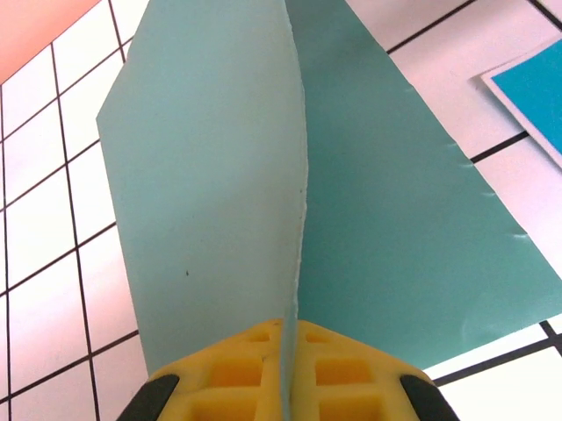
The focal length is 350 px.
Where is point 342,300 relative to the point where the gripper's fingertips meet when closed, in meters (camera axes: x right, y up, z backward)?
(0.037, -0.019, -0.117)

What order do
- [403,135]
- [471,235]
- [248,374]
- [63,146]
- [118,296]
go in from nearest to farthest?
[248,374], [471,235], [403,135], [118,296], [63,146]

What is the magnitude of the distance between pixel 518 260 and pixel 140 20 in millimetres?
414

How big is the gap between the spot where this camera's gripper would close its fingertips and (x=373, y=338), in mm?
123

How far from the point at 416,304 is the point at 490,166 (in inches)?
3.56

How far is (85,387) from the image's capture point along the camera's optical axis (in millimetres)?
275

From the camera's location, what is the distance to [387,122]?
22.9 cm

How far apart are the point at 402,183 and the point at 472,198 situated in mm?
40

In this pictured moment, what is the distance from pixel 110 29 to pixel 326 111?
0.305m

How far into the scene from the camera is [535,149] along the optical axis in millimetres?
190

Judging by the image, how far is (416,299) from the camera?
0.638ft

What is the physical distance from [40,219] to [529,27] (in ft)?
1.450

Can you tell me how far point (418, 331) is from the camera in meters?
0.190

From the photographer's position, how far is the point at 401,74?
0.234 m

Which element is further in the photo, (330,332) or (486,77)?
(486,77)

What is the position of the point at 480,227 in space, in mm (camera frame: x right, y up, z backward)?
(111, -8, -191)

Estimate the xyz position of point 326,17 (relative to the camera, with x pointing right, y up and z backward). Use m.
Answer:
(0.037, 0.155, -0.273)

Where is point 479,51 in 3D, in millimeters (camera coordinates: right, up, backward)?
(127, 103, -219)

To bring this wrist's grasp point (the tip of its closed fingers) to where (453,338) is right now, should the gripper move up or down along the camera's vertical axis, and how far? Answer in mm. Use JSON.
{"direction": "down", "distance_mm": 33}

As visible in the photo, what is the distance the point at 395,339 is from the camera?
0.194m

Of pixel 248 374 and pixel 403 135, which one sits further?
pixel 403 135

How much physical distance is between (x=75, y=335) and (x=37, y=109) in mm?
287

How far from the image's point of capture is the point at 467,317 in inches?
7.17

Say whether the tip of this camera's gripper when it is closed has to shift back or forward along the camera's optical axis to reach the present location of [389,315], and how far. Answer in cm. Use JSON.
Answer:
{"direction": "forward", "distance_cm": 10.4}

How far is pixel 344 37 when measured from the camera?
10.28 inches

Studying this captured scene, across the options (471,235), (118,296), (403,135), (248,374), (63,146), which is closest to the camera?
(248,374)

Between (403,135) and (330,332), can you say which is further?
(403,135)
